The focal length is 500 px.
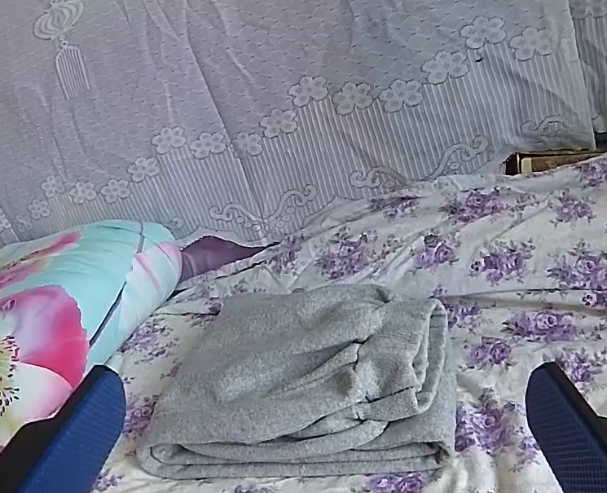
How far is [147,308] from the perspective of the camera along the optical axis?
2.116 feet

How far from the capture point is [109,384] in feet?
0.364

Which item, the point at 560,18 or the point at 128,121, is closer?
the point at 560,18

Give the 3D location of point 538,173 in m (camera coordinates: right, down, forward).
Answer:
(0.264, -0.081, 0.520)

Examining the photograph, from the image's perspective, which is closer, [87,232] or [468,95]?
[468,95]

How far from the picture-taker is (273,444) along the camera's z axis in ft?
1.182

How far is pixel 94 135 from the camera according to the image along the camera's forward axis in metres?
0.709

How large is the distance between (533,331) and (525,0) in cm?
36.6

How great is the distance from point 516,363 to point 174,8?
61.3 cm

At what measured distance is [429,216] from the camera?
1.816 feet

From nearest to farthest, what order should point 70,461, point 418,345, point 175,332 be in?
point 70,461 < point 418,345 < point 175,332

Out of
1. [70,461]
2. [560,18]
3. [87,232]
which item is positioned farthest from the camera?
[87,232]

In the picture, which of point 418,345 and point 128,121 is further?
point 128,121

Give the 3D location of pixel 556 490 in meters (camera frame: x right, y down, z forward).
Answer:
(0.160, 0.159, 0.266)

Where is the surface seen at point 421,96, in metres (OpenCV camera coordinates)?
(0.137, -0.175, 0.558)

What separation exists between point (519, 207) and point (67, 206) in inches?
26.51

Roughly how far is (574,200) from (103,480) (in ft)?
1.791

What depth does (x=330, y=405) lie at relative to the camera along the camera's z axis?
349 millimetres

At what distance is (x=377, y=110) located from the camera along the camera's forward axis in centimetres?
58.6

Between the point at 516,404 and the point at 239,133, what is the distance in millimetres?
491

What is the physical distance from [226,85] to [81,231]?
302mm

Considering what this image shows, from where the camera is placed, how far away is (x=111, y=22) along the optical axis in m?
0.651

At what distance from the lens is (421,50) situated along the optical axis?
0.540 meters
